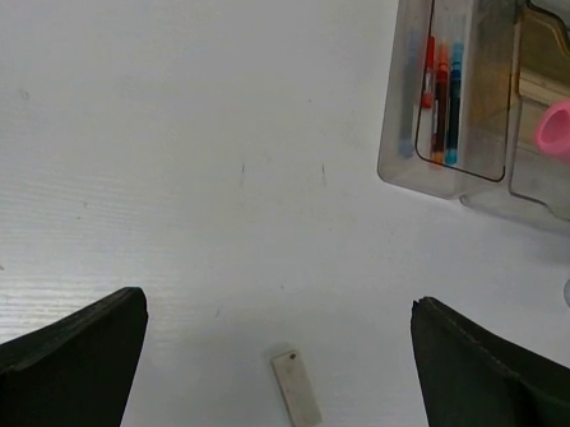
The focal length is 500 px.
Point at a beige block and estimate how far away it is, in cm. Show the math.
Position in the image: (296, 389)
Opposite edges: (280, 393), (310, 383)
Size in the image = √((310 − 280)² + (393 − 383)²) = 32 px
Physical size ≈ 2.3 cm
Distance from the camera = focal length × physical size ÷ size in the image = 500 × 2.3 ÷ 32 = 35.9 cm
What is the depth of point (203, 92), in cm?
37.1
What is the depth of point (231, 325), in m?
0.352
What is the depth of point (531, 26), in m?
0.412
